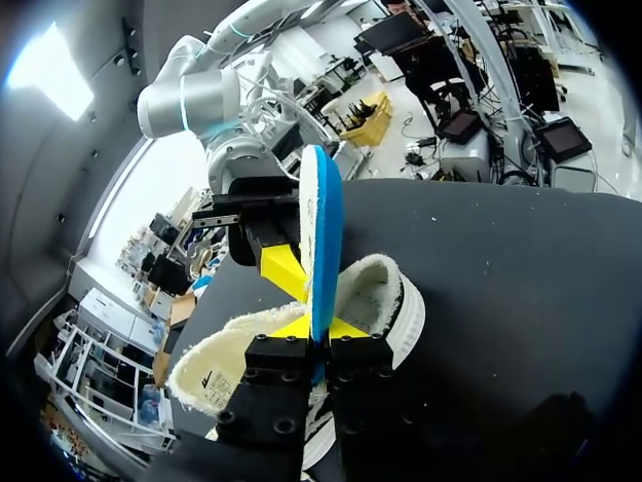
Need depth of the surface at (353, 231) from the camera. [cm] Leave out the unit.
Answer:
27.3
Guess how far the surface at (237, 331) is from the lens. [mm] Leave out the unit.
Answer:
123
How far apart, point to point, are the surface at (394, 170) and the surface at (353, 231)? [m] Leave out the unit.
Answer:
1.505
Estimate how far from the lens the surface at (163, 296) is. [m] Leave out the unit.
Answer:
2.904
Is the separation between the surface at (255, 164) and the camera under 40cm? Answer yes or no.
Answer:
yes
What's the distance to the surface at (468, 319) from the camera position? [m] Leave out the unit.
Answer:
0.126
